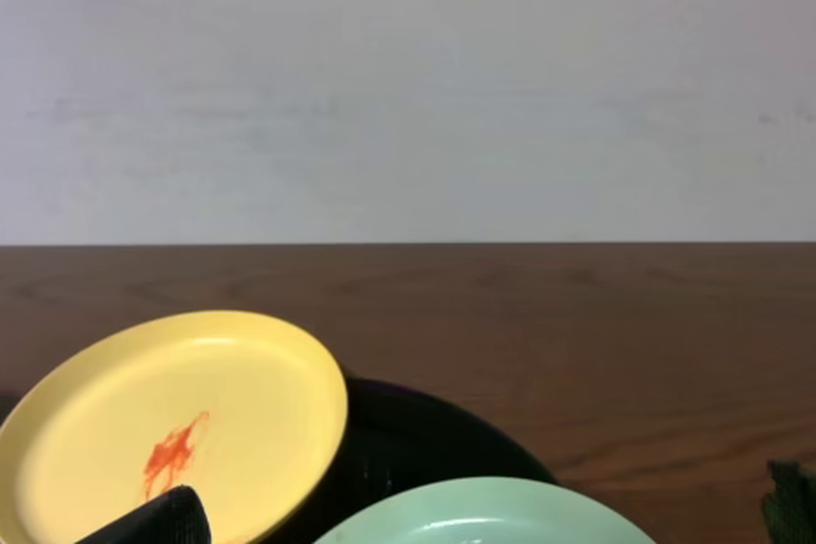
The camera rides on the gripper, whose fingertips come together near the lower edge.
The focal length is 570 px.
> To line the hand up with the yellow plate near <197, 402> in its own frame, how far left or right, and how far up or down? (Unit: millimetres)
It's 167 mm left and 120 mm down.
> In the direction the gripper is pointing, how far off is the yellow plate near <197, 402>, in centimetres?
Close to 21.8 cm.
